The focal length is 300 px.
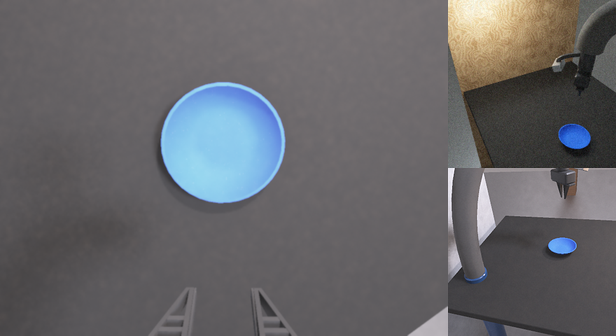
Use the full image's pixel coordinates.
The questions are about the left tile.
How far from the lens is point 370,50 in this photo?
31.1cm

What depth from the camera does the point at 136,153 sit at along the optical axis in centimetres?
33.9

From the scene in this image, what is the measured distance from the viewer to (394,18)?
0.990ft

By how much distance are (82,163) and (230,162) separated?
167mm

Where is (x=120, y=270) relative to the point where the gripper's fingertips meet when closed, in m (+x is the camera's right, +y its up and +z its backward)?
(-0.133, -0.088, -0.284)

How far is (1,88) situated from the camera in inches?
12.35

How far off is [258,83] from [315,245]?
8.38 inches

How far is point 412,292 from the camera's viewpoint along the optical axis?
412mm

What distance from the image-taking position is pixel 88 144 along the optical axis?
0.335 metres

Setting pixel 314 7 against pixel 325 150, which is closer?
pixel 314 7

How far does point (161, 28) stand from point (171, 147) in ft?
0.384

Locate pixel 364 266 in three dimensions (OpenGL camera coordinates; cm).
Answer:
(18.3, -12.8, -39.6)

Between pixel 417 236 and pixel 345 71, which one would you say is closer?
pixel 345 71

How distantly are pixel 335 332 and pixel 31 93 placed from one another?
488 millimetres

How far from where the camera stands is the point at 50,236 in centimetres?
37.0

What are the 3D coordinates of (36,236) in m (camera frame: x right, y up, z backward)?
(-0.228, -0.083, -0.369)

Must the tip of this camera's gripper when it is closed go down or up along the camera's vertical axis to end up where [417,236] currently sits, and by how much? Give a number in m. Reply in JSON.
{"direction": "down", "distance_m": 0.043}

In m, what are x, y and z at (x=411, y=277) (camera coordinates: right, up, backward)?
(0.249, -0.145, -0.404)

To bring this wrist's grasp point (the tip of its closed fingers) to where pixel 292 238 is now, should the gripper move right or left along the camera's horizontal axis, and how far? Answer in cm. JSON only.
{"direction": "right", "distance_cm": 8.5}

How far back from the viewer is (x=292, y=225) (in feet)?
1.227

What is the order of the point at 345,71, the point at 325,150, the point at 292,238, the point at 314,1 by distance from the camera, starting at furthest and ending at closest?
the point at 292,238 → the point at 325,150 → the point at 345,71 → the point at 314,1

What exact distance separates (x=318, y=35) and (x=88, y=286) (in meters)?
0.405

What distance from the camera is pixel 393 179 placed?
0.358 m

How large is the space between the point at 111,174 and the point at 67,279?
16.0cm

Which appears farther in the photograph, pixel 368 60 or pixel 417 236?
pixel 417 236

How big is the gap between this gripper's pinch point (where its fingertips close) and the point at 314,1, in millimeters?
293

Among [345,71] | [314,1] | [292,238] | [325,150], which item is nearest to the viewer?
[314,1]
